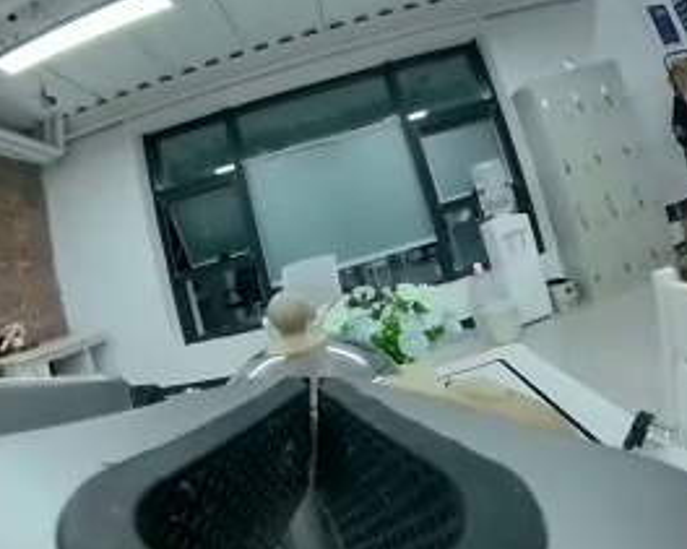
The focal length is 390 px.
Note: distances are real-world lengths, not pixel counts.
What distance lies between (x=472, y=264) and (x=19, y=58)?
12.586 feet

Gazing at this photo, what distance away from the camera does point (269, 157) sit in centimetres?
359.1

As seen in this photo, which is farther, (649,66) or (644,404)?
(649,66)

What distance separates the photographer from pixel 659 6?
9.774 feet

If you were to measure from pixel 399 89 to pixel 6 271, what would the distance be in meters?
3.974

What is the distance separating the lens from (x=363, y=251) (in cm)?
365.7

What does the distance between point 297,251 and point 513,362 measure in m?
3.149

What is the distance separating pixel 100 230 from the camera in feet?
11.151

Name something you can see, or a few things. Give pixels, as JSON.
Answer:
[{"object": "lid knob", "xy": [292, 318]}]

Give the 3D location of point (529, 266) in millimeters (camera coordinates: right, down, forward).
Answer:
(1395, -22, 2857)

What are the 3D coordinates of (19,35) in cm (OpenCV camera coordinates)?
(-217.0, -148.8, 179.2)

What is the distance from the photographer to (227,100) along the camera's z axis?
3359 millimetres

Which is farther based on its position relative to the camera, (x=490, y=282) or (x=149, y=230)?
(x=149, y=230)

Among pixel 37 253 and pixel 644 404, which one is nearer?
pixel 644 404

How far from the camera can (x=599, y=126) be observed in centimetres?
270.6

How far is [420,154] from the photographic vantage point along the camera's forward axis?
3.521 metres

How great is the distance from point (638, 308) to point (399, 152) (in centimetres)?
234.9

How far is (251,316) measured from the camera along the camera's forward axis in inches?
146.63
